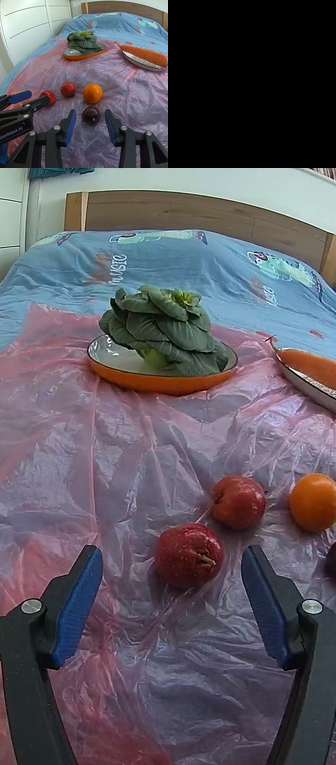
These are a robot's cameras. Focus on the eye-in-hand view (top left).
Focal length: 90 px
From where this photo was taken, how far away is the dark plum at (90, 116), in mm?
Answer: 131 millimeters
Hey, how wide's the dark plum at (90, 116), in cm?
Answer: 3 centimeters
